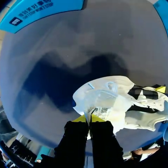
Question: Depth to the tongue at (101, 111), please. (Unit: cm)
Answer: About 11 cm

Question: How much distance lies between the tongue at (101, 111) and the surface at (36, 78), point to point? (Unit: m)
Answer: About 0.21 m

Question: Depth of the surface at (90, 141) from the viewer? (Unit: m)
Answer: About 0.22 m

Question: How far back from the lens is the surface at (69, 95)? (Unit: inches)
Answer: About 8 in

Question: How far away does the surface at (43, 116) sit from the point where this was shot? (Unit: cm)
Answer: About 22 cm

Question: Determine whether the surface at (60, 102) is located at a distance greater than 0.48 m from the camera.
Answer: No

